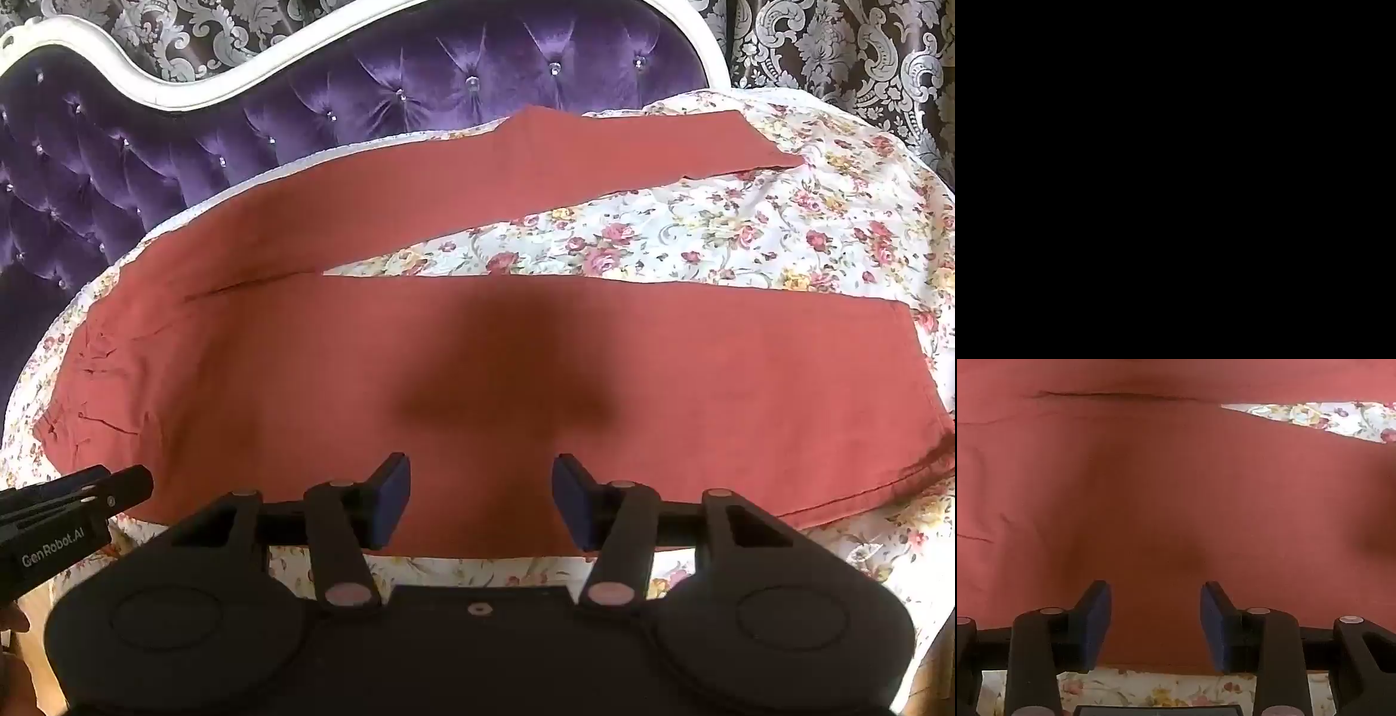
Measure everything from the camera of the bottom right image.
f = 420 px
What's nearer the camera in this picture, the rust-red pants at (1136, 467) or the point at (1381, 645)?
point at (1381, 645)
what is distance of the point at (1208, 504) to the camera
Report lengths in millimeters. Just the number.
293
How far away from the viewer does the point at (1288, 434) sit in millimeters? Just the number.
337
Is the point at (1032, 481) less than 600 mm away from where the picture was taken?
yes
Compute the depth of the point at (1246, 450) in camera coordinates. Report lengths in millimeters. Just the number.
325
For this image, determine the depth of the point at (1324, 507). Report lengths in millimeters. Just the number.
294
